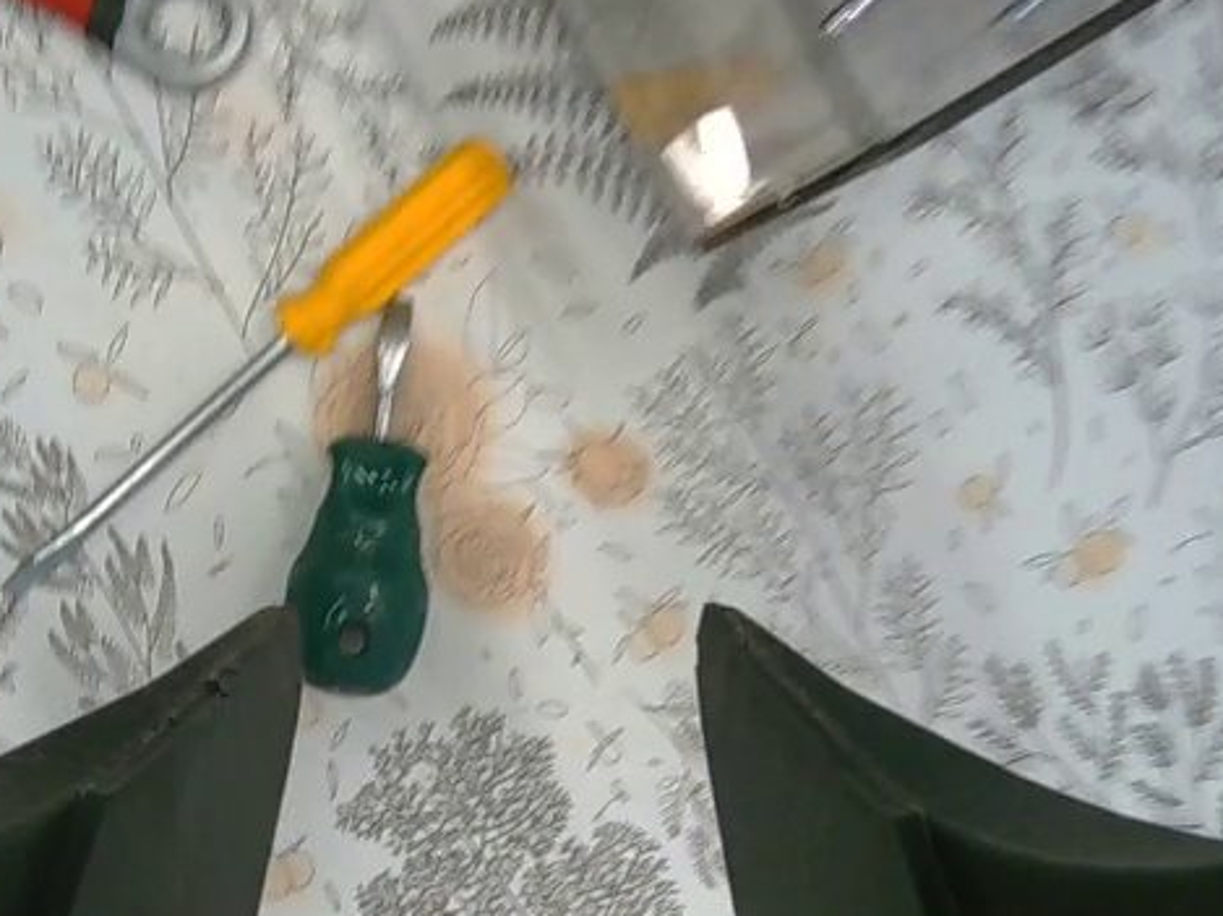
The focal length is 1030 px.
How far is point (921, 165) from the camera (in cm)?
28.3
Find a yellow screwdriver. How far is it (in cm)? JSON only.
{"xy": [421, 225], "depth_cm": 24.9}
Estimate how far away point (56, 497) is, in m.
0.253
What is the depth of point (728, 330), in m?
0.276
